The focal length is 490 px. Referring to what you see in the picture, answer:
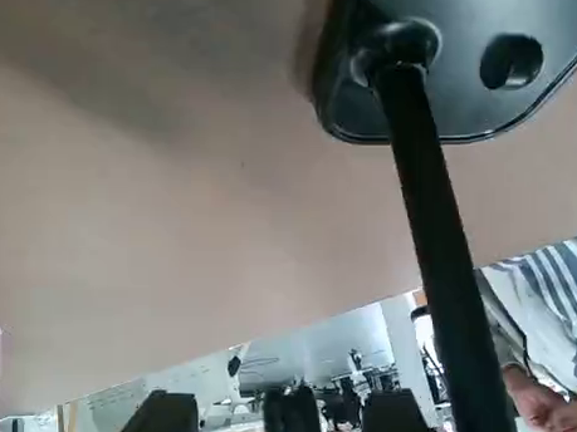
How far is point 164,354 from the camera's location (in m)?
0.659

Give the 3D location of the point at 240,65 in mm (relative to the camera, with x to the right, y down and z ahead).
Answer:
(-21, -66, 220)

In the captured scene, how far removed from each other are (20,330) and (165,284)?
16.4 cm

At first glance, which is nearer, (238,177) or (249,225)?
(238,177)

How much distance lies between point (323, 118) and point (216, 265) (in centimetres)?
21.4

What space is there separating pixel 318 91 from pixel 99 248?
20.7cm

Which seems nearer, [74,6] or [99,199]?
[74,6]

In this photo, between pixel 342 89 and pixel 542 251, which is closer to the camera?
pixel 342 89

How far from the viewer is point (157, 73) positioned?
0.216 metres

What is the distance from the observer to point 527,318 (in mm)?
750

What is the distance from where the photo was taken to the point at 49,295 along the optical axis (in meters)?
0.408

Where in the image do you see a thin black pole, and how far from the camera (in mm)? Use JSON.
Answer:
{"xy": [435, 234], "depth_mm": 172}

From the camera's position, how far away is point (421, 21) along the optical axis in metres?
0.191

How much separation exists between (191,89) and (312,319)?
0.454 m

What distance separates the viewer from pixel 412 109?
0.192 meters

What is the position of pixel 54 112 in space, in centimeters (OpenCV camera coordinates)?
(-10.4, -4.6, 22.6)

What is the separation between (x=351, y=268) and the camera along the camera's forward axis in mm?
482

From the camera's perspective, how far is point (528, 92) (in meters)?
0.237
